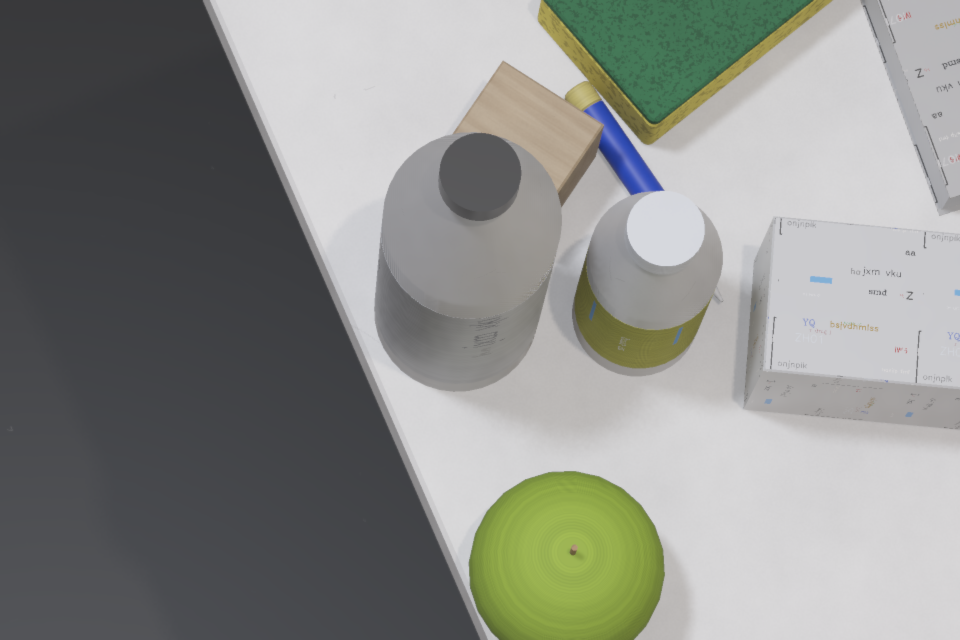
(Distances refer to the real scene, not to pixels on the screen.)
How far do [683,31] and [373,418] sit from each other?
0.897 metres

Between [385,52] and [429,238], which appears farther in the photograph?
[385,52]

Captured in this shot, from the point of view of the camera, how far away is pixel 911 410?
5.456 feet

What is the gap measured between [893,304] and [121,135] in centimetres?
104.5

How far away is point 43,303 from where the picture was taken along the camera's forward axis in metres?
2.560

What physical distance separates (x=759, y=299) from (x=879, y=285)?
0.057 m

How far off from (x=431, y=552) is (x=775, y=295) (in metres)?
0.934

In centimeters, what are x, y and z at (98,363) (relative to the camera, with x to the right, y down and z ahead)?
(-23.9, 2.7, 255.2)

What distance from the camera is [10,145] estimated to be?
2.583 meters

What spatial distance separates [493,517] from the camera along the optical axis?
1.618 meters

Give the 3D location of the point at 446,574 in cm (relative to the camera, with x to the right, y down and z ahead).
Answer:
(-2.1, 15.8, 253.1)

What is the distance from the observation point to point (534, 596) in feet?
5.240

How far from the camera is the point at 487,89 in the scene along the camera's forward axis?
166.4cm

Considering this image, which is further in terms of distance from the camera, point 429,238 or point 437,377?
point 437,377

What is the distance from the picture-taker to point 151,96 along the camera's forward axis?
259.5cm

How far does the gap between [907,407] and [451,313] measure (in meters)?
0.215

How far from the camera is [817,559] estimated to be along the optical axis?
1.674 meters

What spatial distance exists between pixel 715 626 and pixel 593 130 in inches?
8.23

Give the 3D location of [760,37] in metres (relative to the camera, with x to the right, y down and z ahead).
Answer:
(0.116, -0.117, 1.688)

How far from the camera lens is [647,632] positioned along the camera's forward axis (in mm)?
1664

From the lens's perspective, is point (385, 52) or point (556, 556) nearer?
point (556, 556)
